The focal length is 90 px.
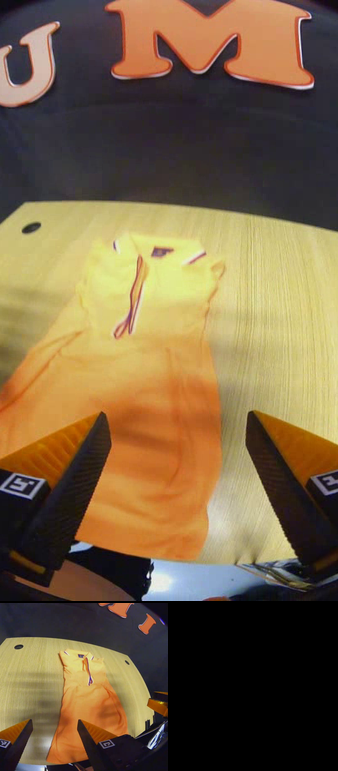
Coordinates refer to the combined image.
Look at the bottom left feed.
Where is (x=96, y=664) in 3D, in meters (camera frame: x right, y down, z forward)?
(0.072, -0.133, 0.467)

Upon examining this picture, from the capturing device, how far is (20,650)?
36.3cm

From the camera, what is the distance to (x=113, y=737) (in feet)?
0.31

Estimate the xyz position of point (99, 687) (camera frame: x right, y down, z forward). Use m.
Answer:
(0.071, 0.004, 0.394)

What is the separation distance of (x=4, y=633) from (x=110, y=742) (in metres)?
0.80

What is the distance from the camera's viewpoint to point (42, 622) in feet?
1.22

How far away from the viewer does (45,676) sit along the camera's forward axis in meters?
0.34

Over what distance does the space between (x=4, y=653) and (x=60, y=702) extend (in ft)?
1.43

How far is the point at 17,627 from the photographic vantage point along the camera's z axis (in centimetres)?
33.9

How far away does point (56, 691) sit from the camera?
1.031 feet

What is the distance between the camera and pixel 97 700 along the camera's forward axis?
0.35 meters

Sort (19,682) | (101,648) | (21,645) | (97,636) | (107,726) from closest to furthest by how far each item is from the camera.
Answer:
(19,682) → (107,726) → (21,645) → (97,636) → (101,648)

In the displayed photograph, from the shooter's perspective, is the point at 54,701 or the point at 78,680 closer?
the point at 54,701

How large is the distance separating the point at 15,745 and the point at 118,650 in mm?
843

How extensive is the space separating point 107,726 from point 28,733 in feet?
0.96

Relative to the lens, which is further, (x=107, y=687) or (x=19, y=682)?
(x=107, y=687)

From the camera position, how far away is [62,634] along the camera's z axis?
1.645 ft
